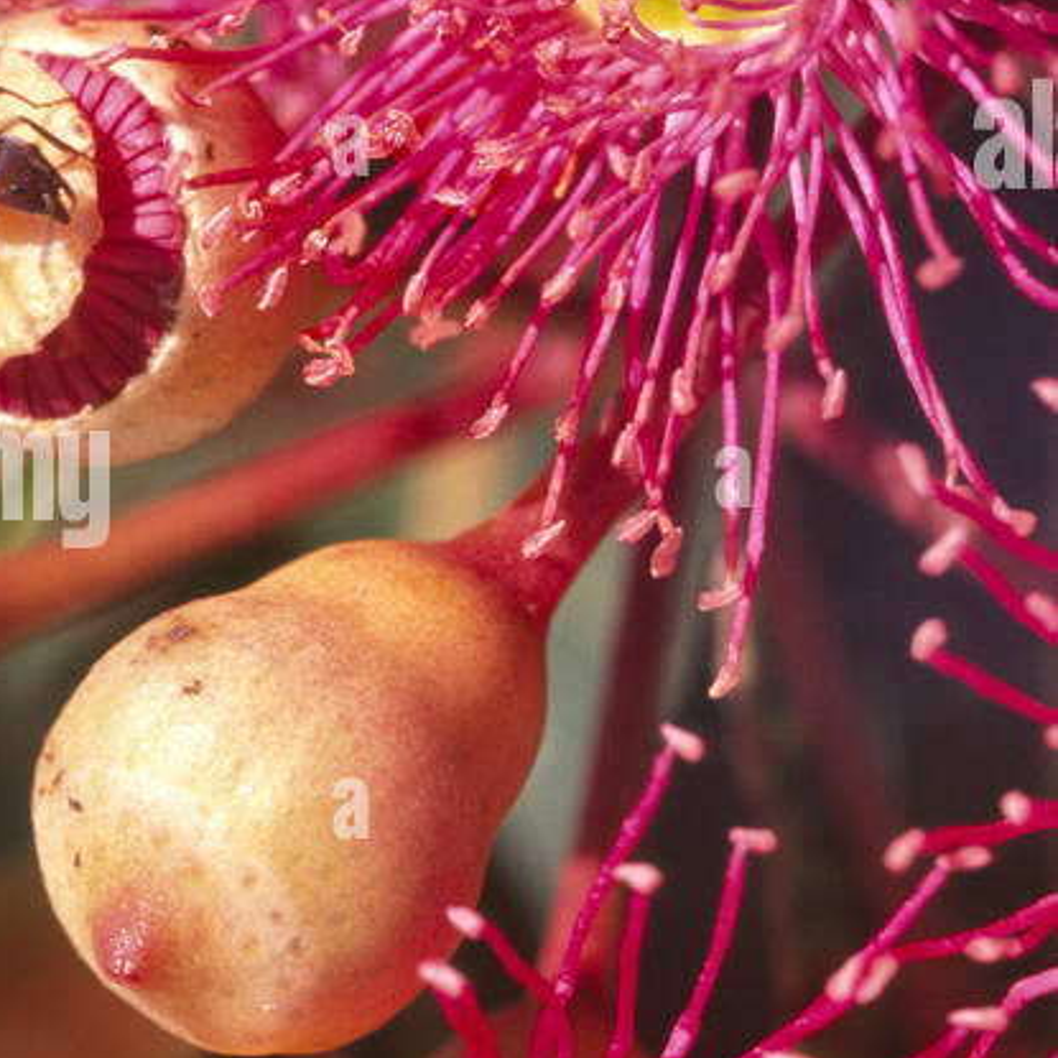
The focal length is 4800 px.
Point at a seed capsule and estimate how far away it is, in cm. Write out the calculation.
Location: (297, 789)
Endpoints: (105, 980), (511, 562)
Size in pixels = sqrt((511 - 105)^2 + (980 - 562)^2) = 583 px
Real size ≈ 1.6 cm
Distance = focal length * real size / size in pixels = 4800 * 1.6 / 583 = 13.2 cm
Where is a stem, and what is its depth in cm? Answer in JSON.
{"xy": [230, 508], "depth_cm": 15.0}
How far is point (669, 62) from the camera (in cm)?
13.2
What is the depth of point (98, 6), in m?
0.140
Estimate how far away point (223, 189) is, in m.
0.133
